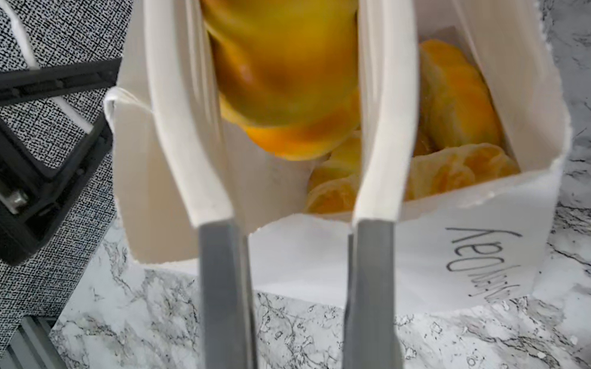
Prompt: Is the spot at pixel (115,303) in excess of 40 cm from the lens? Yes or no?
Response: yes

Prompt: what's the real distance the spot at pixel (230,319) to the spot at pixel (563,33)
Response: 39.4 cm

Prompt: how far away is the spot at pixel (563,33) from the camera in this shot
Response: 34.3 cm

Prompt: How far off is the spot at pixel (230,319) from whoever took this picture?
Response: 6.8 cm

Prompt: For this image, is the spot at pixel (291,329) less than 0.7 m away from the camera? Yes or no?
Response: yes

